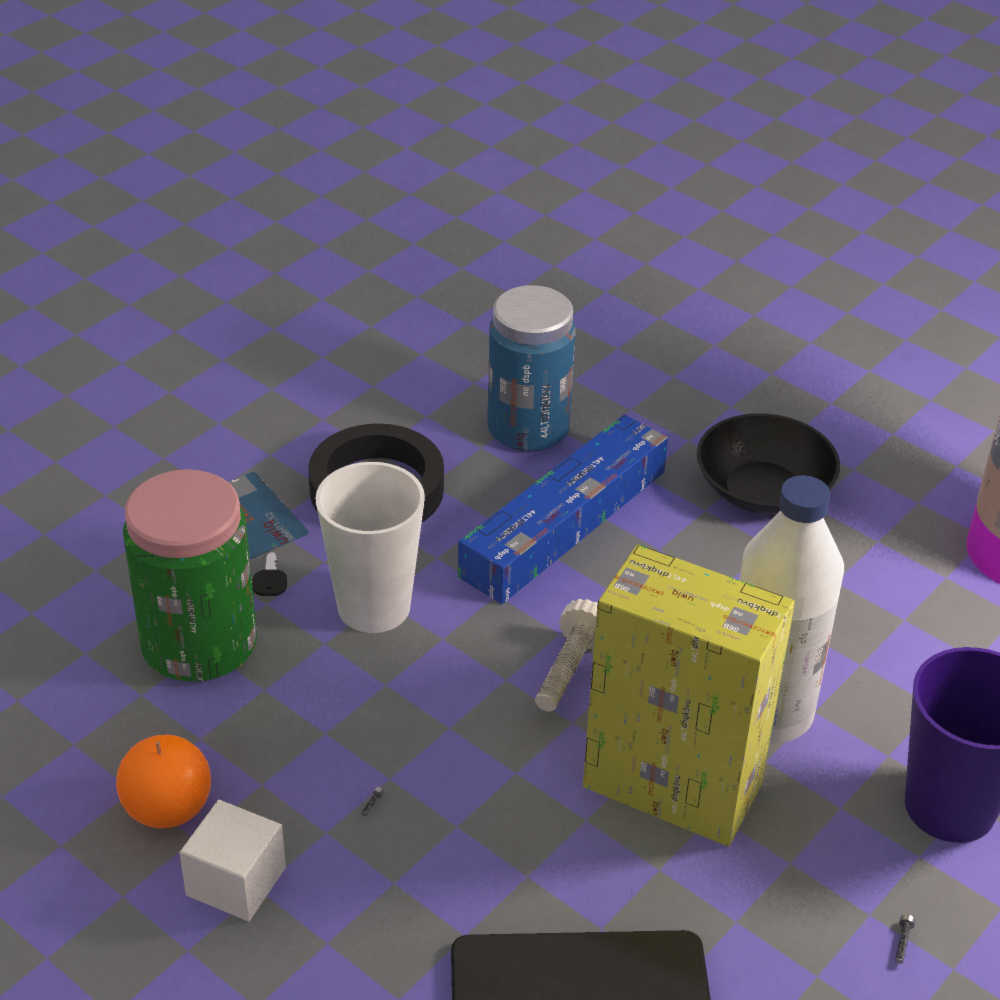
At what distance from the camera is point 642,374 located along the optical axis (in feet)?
5.069

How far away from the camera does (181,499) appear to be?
1214mm

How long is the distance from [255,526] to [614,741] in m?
0.369

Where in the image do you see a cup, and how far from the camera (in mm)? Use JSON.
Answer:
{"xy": [949, 763], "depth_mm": 1125}

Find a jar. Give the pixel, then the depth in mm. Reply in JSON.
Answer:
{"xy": [530, 368], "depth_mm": 1404}

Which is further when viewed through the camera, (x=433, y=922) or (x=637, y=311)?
(x=637, y=311)

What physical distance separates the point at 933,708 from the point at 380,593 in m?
0.383

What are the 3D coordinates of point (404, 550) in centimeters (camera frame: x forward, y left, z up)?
(126.0, 6.6, -3.5)

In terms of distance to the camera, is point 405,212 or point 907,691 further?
point 405,212

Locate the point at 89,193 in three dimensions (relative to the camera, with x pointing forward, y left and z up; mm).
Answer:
(1737, 390, 291)

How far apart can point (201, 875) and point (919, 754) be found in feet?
1.483

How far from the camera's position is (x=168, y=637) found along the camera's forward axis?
1.239m

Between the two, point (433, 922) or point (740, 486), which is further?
point (740, 486)

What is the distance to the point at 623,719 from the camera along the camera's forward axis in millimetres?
1149

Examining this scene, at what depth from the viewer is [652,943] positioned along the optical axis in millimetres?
1110

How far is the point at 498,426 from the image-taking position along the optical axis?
4.777 ft

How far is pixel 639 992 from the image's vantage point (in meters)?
1.084

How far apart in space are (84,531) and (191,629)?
19.8 cm

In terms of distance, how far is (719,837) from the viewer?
1.174m
